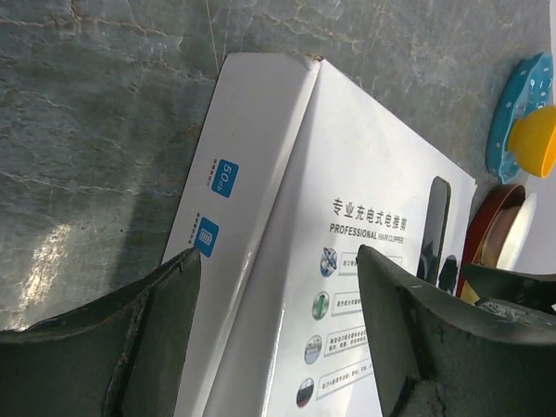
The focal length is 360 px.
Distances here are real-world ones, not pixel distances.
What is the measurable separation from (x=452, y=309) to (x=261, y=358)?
8.5 cm

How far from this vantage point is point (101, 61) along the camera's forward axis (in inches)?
5.73

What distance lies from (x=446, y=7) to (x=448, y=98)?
9.3 cm

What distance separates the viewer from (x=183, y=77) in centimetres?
17.1

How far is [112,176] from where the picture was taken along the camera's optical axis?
163 mm

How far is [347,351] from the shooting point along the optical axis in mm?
188

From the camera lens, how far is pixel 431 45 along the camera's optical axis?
32.3 centimetres

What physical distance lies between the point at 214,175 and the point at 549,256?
87.6 cm

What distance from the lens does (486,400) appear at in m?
0.059

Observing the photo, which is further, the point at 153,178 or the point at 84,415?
the point at 153,178

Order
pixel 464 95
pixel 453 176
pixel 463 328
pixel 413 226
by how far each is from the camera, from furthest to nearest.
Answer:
pixel 464 95 > pixel 453 176 > pixel 413 226 > pixel 463 328

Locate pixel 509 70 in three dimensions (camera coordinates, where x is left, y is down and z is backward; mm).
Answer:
(-317, -189, -490)

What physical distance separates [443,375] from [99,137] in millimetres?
151

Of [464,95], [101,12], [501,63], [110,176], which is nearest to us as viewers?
[101,12]

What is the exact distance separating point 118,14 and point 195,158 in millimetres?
71

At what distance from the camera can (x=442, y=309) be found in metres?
0.081

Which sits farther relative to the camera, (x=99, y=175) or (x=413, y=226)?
(x=413, y=226)

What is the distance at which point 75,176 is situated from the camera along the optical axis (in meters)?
0.152

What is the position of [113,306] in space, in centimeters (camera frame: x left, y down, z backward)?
(3.9, 2.3, -8.6)

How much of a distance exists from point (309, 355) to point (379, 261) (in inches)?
2.63

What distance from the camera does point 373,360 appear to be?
0.122m

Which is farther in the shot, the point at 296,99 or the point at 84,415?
the point at 296,99

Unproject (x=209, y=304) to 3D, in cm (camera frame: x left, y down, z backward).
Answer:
(2.9, 4.1, -15.6)
